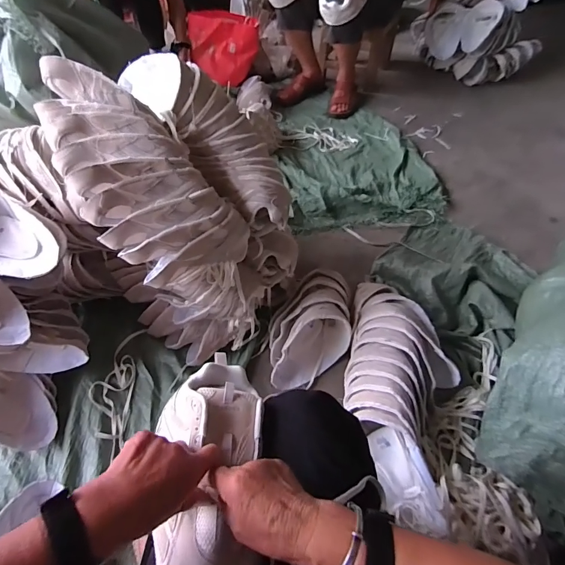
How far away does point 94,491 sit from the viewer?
0.982ft

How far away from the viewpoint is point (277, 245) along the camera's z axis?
0.85 meters

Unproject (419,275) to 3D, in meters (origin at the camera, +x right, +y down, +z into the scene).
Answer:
(0.370, -0.020, 1.075)

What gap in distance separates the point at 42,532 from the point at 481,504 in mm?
720

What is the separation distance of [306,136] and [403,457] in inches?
48.71

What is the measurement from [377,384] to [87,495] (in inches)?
24.20

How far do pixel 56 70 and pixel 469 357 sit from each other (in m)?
1.08

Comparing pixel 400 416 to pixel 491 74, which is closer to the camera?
pixel 400 416

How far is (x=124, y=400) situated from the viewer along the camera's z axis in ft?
2.90

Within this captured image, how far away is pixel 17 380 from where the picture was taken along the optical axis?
0.82 meters

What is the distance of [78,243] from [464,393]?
968 mm

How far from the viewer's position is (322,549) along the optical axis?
31.9 centimetres

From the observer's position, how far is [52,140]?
622mm

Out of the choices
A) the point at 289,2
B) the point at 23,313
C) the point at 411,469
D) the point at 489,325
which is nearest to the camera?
the point at 23,313

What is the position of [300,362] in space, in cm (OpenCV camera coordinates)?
(4.2, 19.8, 94.9)

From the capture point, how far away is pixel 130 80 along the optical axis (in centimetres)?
81.1

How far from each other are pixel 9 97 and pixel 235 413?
1.21 metres

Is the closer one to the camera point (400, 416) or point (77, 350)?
point (400, 416)

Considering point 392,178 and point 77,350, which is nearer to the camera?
point 77,350

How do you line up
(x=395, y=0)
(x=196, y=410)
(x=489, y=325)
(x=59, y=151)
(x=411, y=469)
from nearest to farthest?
1. (x=196, y=410)
2. (x=59, y=151)
3. (x=411, y=469)
4. (x=489, y=325)
5. (x=395, y=0)

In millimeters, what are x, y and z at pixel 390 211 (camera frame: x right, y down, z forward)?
(361, -242, 1312)

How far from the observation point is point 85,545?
0.903 ft

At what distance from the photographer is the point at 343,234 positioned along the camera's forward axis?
125.3cm
